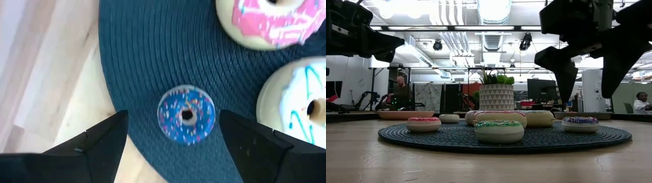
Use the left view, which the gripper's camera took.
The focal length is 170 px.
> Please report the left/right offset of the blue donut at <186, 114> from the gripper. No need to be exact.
0.01 metres to the right
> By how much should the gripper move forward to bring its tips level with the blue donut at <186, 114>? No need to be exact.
0.03 metres
